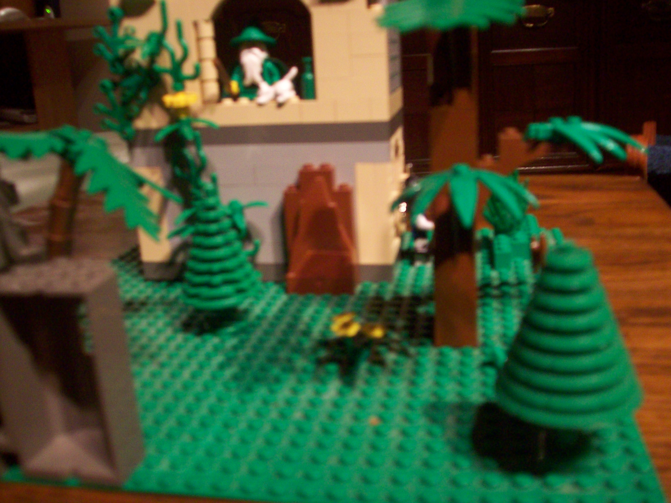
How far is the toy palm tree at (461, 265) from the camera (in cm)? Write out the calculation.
Edge pixels: (464, 163), (464, 345)
True span ≈ 6.5 cm
Span in the image = 345 - 163 = 182 px
Focal length ≈ 700 px
Distance from the camera = focal length * true span / span in the image = 700 * 6.5 / 182 = 25.0 cm
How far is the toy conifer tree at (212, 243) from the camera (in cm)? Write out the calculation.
Edge pixels: (200, 178), (223, 309)
True span ≈ 5.6 cm
Span in the image = sqrt((223 - 200)^2 + (309 - 178)^2) = 133 px
Distance from the camera = focal length * true span / span in the image = 700 * 5.6 / 133 = 29.5 cm
